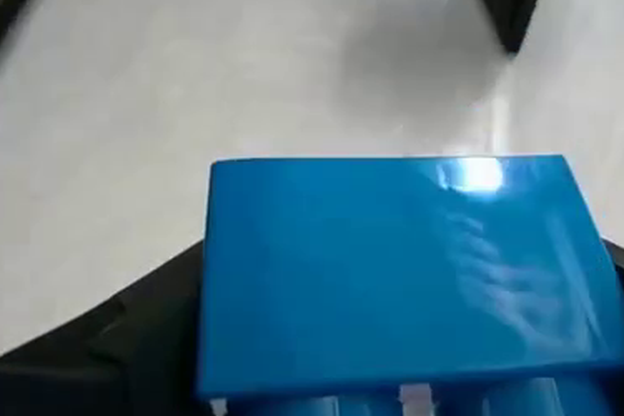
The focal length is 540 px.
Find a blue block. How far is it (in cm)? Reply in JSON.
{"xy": [406, 270], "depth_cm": 7.3}
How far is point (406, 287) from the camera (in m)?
0.071
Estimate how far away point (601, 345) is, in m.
0.069
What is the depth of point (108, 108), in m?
0.340
